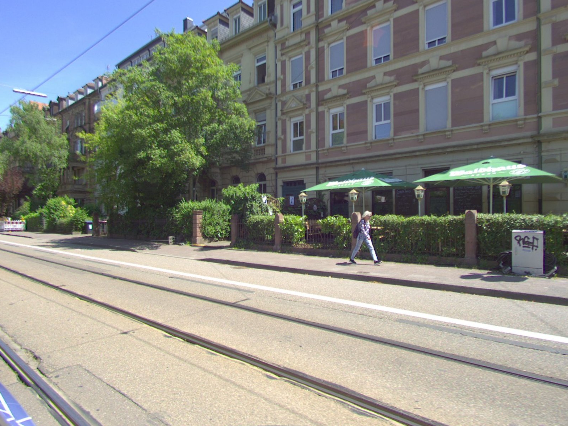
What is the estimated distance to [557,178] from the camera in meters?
13.0

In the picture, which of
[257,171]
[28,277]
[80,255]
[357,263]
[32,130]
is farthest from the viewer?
[32,130]

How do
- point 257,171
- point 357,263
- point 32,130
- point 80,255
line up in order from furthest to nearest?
point 32,130, point 257,171, point 80,255, point 357,263

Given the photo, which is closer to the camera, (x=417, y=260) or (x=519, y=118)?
(x=417, y=260)

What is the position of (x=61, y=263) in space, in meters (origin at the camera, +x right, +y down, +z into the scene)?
(-6.61, 1.46, 10.38)

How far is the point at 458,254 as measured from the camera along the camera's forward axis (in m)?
9.84

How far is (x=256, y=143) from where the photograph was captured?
23.1m

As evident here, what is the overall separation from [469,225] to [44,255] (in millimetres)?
14091

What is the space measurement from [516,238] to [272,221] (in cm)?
826

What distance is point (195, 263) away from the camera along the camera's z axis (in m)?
10.7

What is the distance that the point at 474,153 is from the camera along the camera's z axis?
14.9m

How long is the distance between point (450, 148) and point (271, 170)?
10.6 metres

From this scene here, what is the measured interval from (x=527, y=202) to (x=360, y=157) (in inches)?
290

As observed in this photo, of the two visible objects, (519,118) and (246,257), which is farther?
(519,118)

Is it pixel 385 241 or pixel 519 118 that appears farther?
pixel 519 118

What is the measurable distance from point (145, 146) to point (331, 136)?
9820 millimetres

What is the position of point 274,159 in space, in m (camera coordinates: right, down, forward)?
(-0.61, -3.27, 22.13)

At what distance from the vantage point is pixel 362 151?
18228 mm

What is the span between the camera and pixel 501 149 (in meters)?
14.3

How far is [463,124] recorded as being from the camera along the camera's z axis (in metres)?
15.2

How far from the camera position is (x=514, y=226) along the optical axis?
8.58 metres

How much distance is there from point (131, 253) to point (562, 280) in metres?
13.2

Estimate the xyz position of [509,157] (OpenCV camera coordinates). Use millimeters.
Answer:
(7226, -1727, 11513)
